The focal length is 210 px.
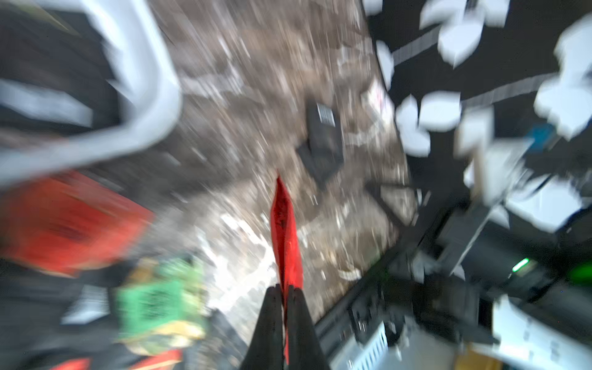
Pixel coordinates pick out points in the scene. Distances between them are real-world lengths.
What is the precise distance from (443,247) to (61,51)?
1.150 ft

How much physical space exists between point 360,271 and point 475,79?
1.512 ft

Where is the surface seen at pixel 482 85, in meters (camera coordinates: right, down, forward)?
(0.413, -0.190, 0.446)

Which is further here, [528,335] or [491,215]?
[528,335]

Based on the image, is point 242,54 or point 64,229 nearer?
point 64,229

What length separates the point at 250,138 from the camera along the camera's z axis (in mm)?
285

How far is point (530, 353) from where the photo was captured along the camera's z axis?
9.39 inches

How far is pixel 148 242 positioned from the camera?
0.206 metres

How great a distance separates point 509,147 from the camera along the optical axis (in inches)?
6.94

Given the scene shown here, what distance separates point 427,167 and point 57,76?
694 millimetres

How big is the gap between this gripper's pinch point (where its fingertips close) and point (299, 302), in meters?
0.014

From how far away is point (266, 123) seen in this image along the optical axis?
0.304m

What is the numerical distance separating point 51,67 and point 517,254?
1.286 feet

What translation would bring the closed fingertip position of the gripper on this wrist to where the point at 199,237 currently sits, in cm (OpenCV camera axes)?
(-10.2, 1.0, 13.7)

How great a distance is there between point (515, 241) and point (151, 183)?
1.065ft

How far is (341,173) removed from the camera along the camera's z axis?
38.2 cm

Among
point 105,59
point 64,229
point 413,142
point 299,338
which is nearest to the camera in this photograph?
point 299,338

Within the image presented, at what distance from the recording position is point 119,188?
19.9 centimetres

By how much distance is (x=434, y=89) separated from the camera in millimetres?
510

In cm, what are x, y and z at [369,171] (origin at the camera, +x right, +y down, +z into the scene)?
(16.4, -1.6, 43.3)

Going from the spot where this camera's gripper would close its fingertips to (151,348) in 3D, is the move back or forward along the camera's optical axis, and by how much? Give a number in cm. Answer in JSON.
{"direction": "forward", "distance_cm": 8.5}

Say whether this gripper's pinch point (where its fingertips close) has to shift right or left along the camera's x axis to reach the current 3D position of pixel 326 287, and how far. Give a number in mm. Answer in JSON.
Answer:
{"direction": "right", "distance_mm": 56}

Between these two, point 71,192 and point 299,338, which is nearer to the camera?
point 299,338

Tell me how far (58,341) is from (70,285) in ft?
0.114

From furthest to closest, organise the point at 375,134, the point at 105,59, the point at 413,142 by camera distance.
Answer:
1. the point at 413,142
2. the point at 375,134
3. the point at 105,59

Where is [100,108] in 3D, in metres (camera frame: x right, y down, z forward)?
(-0.172, -0.060, 0.186)

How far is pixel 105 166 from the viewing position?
0.195m
